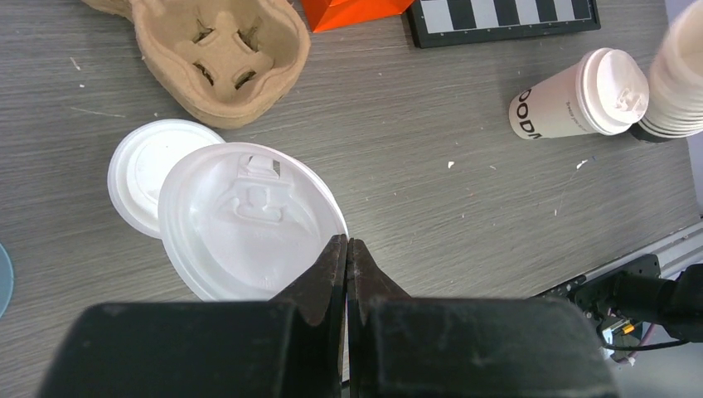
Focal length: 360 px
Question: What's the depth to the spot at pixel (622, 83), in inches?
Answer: 14.7 inches.

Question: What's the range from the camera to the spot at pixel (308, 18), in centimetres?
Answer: 35.5 centimetres.

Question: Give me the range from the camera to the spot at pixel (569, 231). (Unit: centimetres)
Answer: 49.8 centimetres.

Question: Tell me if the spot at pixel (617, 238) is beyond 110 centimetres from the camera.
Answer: No.

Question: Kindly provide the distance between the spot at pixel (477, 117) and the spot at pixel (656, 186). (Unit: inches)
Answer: 15.1 inches.

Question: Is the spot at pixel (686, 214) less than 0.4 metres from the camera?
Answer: No.

